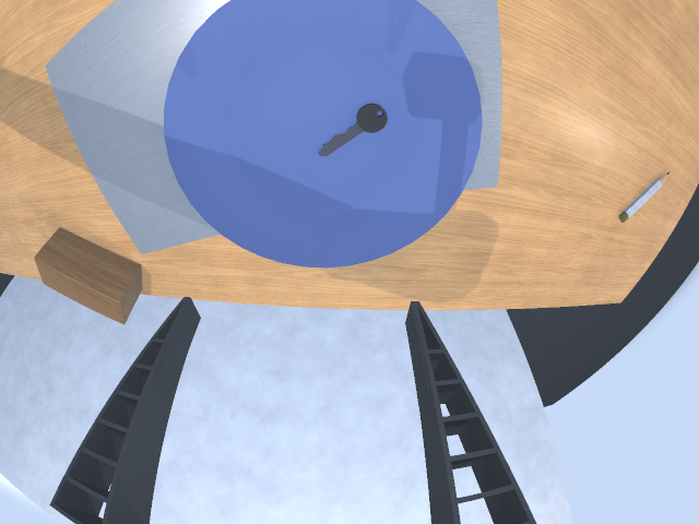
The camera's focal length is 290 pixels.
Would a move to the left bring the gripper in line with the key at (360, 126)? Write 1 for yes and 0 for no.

0

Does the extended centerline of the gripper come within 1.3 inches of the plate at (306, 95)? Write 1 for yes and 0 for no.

0

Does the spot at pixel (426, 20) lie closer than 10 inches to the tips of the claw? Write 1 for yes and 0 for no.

1

